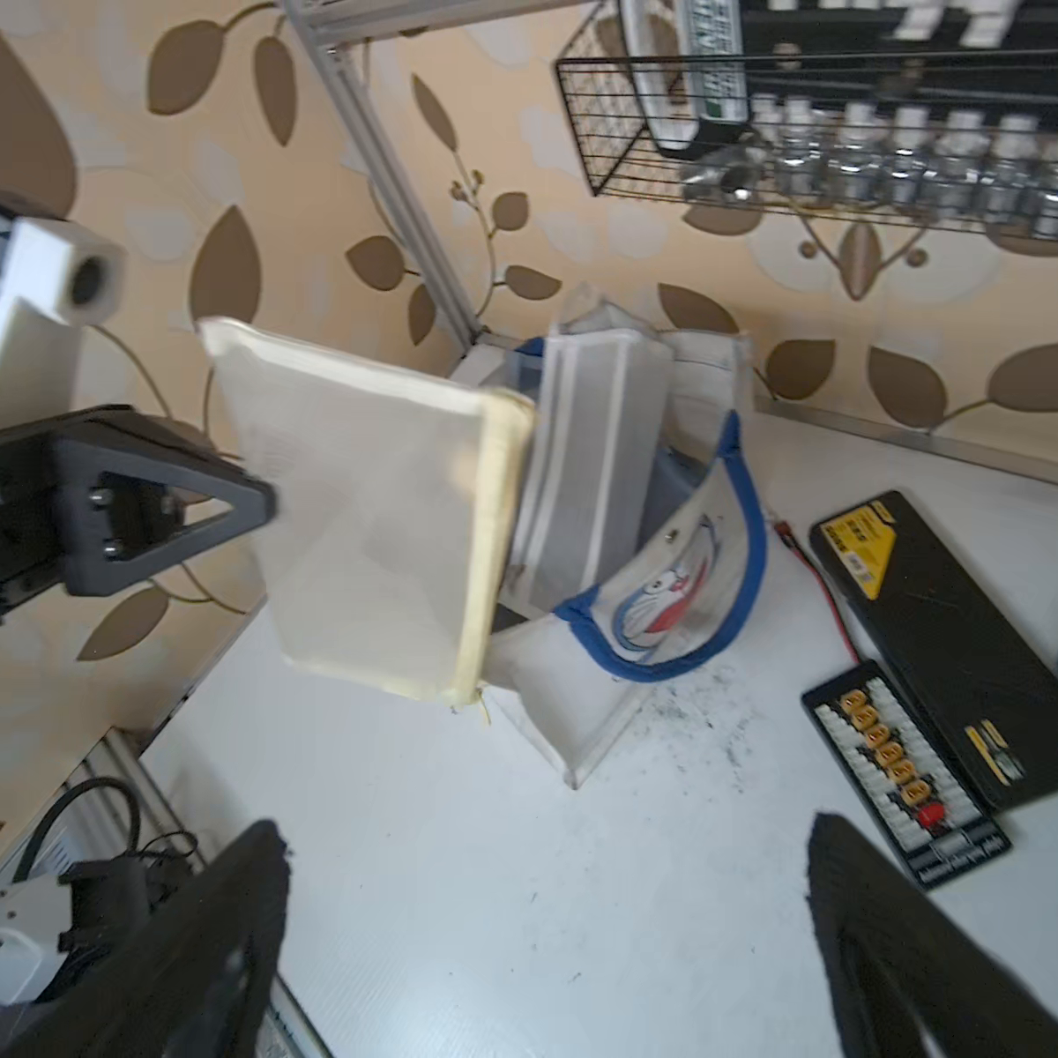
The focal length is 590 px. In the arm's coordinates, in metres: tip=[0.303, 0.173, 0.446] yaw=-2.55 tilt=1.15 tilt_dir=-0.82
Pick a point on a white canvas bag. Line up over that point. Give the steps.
White canvas bag: pixel (664, 586)
Going straight down, the gripper lands at: (744, 978)
Error right in the picture ≈ -0.001 m
Error up in the picture ≈ 0.203 m
Picture right, in the arm's axes = (cos(yaw), sin(yaw)) = (cos(-2.55), sin(-2.55)) = (-0.830, -0.558)
Picture up, in the arm's axes = (-sin(yaw), cos(yaw)) = (0.558, -0.830)
Move = error right × picture right + error up × picture up = -0.001 × (-0.830, -0.558) + 0.203 × (0.558, -0.830) = (0.114, -0.168) m
New position = tip + move = (0.303, 0.173) + (0.114, -0.168) = (0.417, 0.005) m
Distance to move = √(0.114² + (-0.168)²) = 0.203 m
Lined up already (within 0.02 m)? 0.203 ≥ 0.02, so no
